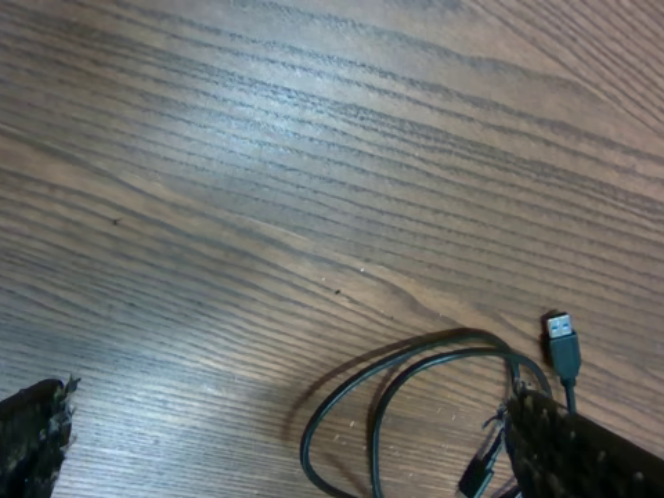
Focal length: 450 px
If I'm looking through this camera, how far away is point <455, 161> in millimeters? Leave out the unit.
217

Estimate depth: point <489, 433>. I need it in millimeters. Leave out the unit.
281

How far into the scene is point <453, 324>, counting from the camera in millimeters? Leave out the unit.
245

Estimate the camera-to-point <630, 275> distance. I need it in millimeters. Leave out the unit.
283

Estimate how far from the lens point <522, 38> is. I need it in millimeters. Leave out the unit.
211

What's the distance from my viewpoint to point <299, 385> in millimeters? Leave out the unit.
222

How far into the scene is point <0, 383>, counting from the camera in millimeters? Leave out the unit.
172

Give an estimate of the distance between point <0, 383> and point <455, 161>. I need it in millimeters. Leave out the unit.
221

